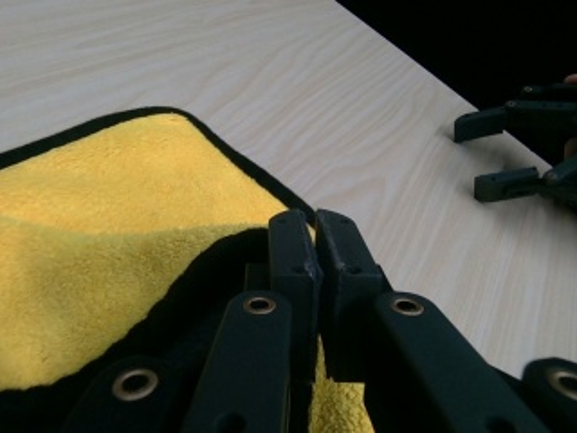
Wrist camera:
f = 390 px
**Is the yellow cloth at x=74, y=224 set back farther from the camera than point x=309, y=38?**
No.

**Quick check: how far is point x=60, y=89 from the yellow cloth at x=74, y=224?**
The vector from point x=60, y=89 to the yellow cloth at x=74, y=224 has a length of 91 millimetres.

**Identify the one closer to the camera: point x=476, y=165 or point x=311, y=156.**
Between point x=476, y=165 and point x=311, y=156, the one that comes first in depth is point x=311, y=156.

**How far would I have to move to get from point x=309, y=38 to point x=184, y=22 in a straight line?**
The straight-line distance between point x=309, y=38 and point x=184, y=22 is 119 millimetres.

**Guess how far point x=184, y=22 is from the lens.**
In this image, the depth of point x=184, y=22 is roughly 292 millimetres.

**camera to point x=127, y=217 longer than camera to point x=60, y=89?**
No.

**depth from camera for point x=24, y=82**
Point x=24, y=82 is at a depth of 198 millimetres.

